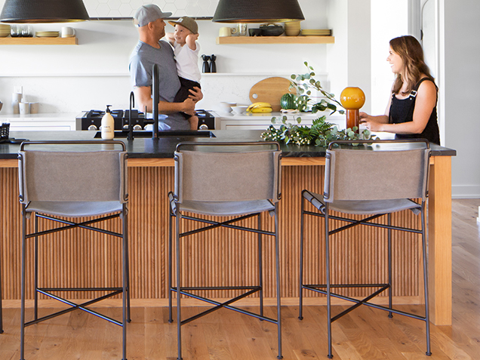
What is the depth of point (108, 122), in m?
3.793
